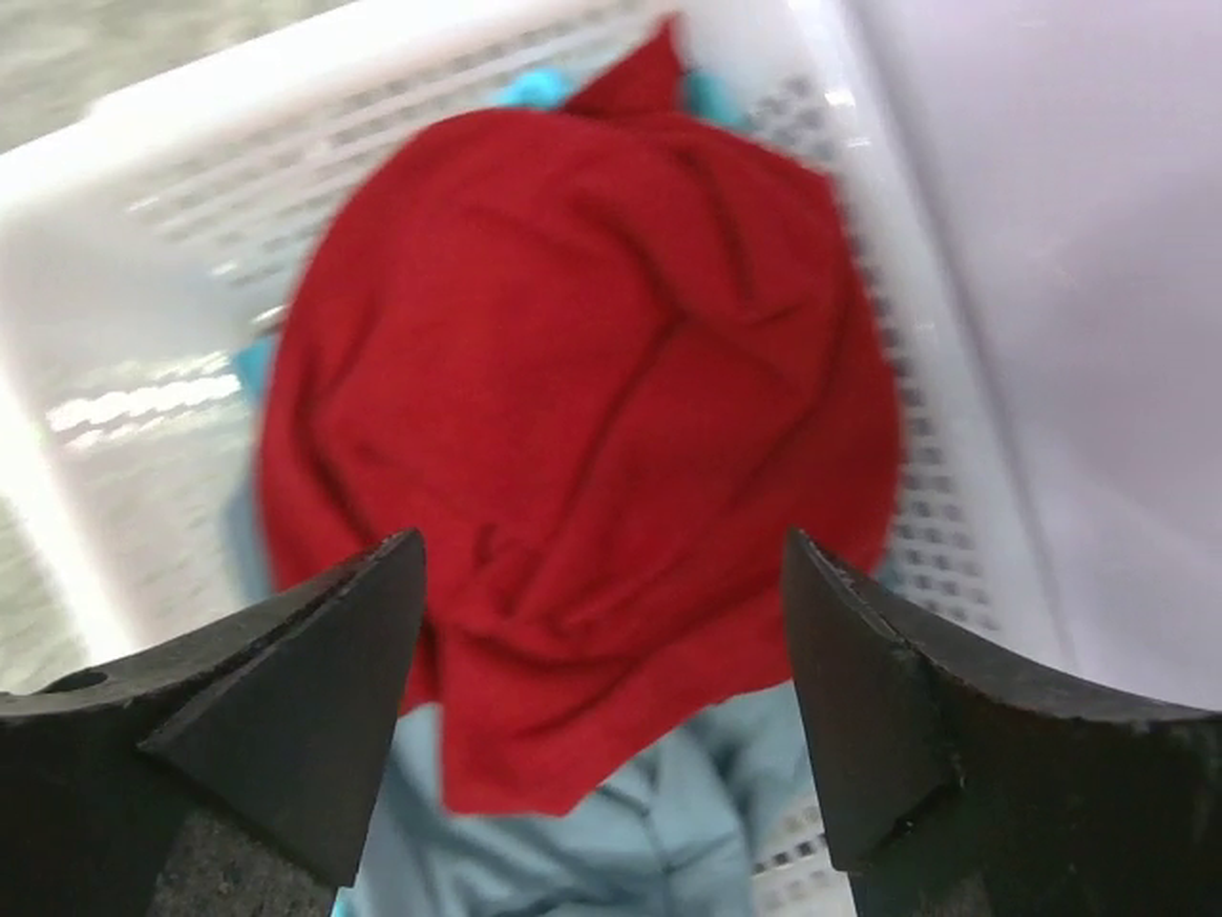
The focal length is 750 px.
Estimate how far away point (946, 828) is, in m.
0.07
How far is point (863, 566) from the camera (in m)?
0.24
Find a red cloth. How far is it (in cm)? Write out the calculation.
Pixel: (579, 352)
Edge pixels: (408, 143), (739, 693)
Span in pixels = √((739 − 408)² + (693 − 143)²) = 642 px
True span ≈ 20.2 cm
Distance from the camera = focal length × true span ÷ span in pixels = 750 × 20.2 ÷ 642 = 23.6 cm
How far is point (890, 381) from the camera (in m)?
0.23
